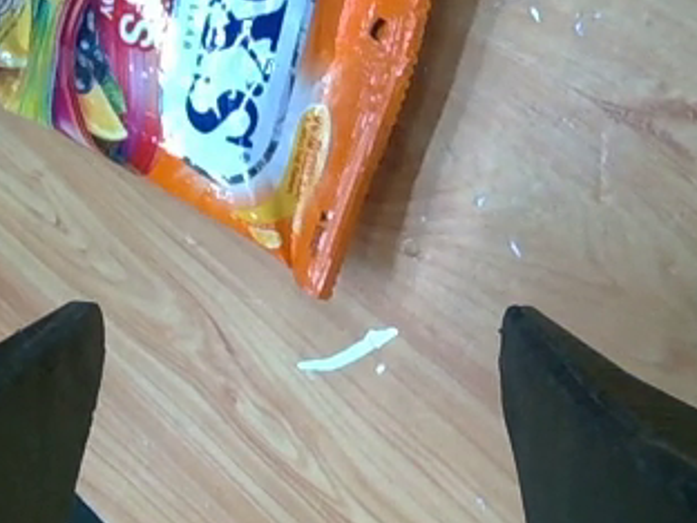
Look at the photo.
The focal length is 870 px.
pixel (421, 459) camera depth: 23.0cm
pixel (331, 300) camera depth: 23.9cm
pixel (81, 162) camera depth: 28.4cm
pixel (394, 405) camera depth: 23.3cm
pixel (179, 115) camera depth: 22.3cm
